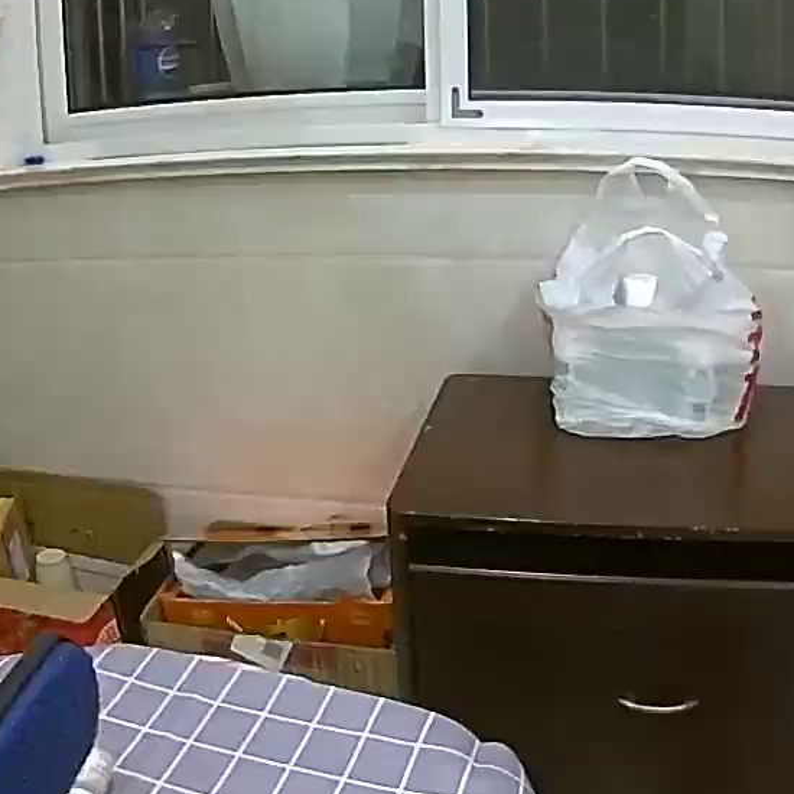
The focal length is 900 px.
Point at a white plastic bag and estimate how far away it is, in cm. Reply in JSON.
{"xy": [654, 325], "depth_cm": 100.0}
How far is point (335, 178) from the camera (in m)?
1.231
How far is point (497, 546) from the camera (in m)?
0.914
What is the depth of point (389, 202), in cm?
123.2
